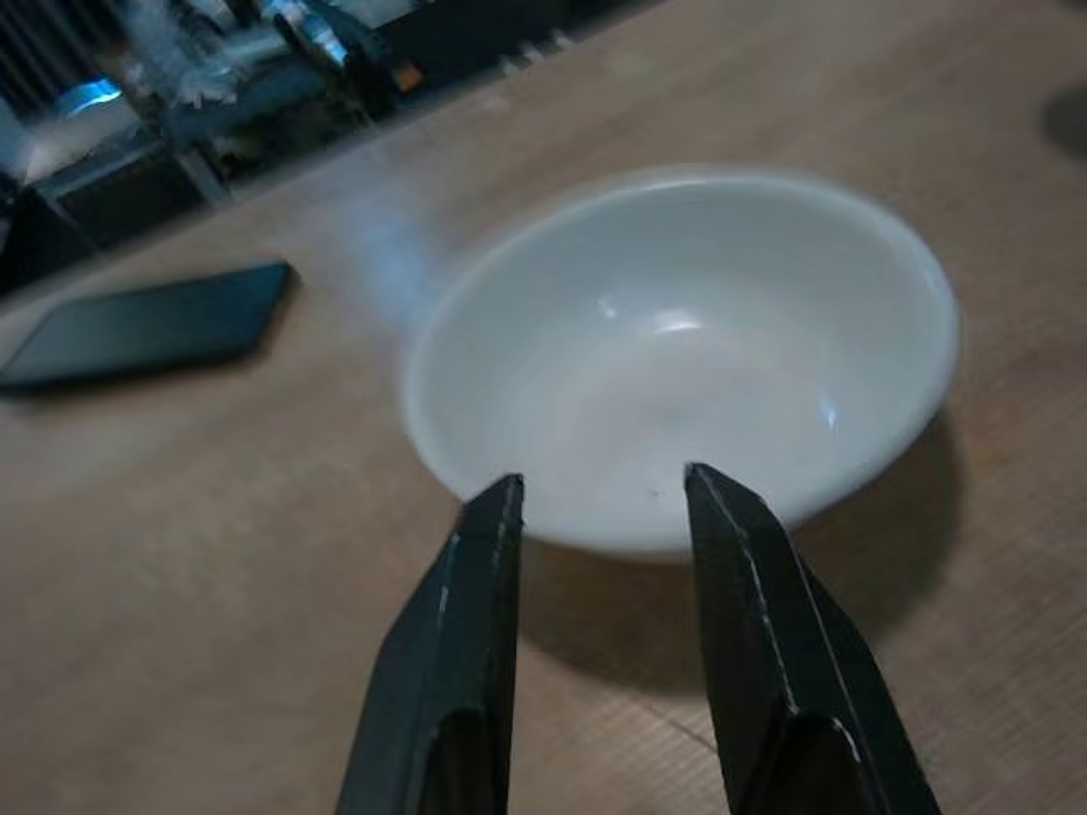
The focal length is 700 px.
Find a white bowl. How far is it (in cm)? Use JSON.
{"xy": [749, 323], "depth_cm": 23.5}
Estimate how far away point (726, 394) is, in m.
0.231
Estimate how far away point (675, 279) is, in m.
0.246
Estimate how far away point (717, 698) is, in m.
0.087
